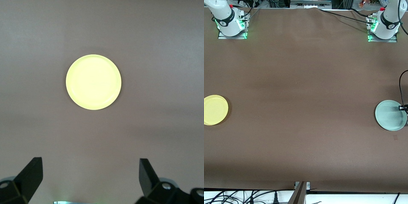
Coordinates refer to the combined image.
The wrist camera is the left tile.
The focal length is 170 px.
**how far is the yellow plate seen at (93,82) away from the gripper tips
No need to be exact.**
~0.42 m

